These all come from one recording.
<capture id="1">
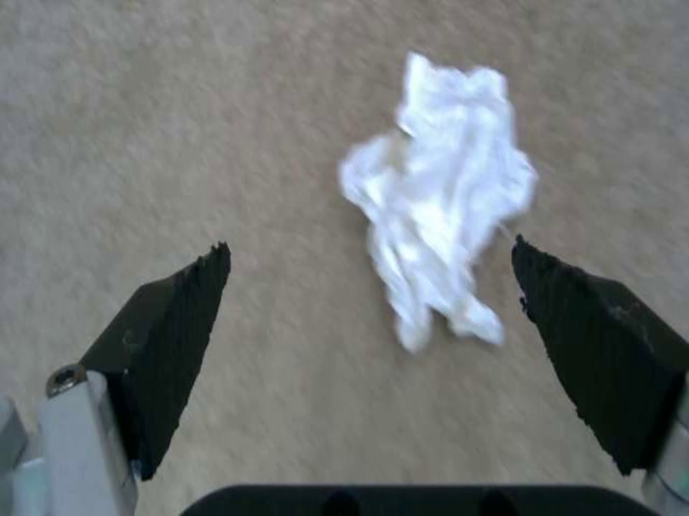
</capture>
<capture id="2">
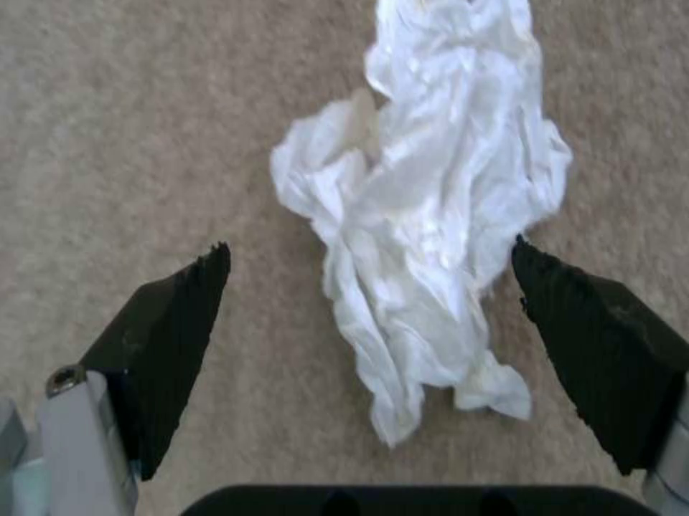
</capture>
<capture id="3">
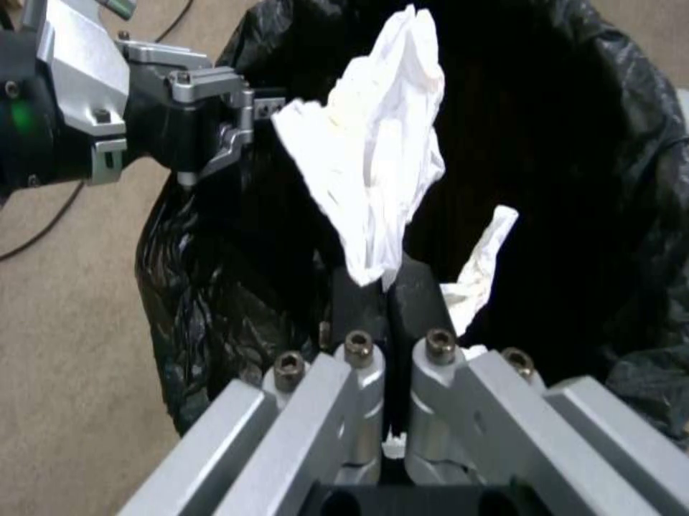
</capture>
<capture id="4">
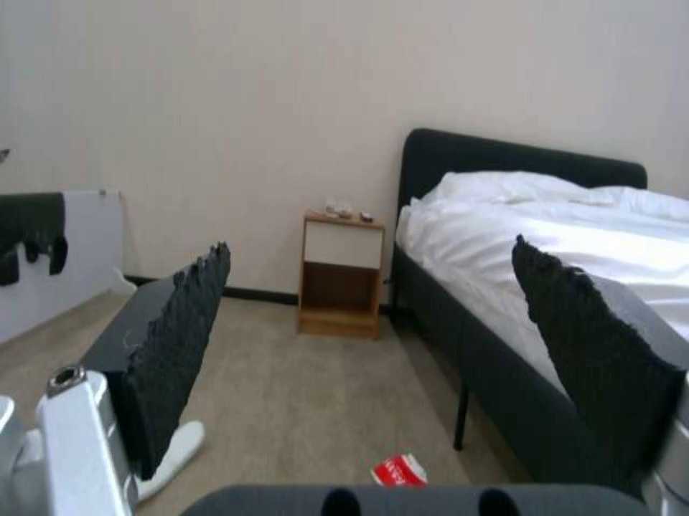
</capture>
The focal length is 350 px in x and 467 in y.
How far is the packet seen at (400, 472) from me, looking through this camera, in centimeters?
91.3 centimetres
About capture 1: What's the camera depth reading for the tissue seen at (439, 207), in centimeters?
20.2 centimetres
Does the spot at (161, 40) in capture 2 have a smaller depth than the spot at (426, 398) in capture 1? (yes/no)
Yes
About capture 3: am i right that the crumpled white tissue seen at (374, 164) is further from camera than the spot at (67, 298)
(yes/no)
No
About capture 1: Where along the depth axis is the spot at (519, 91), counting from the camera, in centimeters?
22.0 centimetres
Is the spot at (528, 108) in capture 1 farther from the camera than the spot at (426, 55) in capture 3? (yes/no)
Yes
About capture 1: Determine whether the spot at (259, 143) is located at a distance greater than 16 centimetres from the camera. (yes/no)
Yes
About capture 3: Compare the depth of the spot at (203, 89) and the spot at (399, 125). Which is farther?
The spot at (203, 89)
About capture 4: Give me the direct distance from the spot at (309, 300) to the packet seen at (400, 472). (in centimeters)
98.4 centimetres
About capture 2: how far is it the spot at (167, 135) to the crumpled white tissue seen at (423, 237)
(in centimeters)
10.1 centimetres
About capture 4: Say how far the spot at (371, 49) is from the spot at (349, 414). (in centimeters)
142.1 centimetres
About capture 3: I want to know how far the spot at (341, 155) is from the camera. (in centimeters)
12.1 centimetres
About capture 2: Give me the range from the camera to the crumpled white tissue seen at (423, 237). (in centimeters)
11.1 centimetres
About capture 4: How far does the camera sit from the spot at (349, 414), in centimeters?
118.9 centimetres
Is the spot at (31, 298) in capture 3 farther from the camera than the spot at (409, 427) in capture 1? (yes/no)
Yes
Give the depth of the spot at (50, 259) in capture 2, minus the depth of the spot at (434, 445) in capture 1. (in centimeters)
-7.0 centimetres
